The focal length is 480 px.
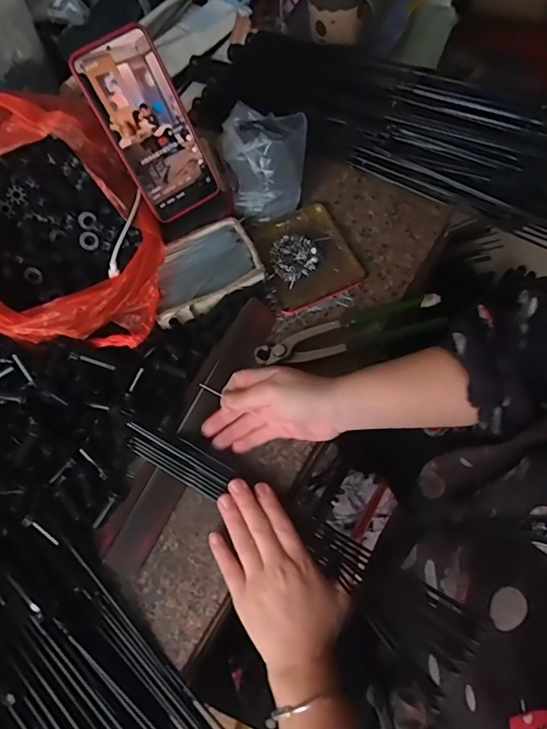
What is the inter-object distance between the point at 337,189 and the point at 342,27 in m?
0.287

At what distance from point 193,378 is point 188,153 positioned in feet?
0.754

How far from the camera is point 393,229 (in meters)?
0.550

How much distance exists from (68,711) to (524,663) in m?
0.337

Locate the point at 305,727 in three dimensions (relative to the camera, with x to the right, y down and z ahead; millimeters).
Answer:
(23, 260, 343)

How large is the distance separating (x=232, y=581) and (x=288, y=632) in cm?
6.2

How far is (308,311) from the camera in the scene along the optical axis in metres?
0.520

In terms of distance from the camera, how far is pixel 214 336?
507mm

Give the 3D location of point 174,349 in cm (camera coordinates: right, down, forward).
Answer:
(-10.2, -1.6, 49.5)

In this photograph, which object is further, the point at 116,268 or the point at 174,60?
the point at 174,60

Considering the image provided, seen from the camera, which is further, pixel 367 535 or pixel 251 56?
pixel 367 535

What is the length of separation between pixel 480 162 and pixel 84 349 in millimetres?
459

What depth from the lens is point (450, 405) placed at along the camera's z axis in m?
0.392

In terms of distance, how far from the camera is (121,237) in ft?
1.611

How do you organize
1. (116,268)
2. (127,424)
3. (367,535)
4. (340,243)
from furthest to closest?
(367,535), (340,243), (116,268), (127,424)

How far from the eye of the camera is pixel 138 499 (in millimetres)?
456

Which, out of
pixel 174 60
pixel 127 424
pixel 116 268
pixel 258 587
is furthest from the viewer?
pixel 174 60

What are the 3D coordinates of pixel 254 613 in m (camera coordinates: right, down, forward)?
(-0.016, 0.208, 0.400)

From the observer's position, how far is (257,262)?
0.516 m

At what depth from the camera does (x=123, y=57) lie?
43.5 centimetres

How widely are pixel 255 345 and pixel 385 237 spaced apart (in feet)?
0.641

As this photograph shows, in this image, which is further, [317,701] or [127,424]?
[127,424]

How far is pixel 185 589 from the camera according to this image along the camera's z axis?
43.0 centimetres
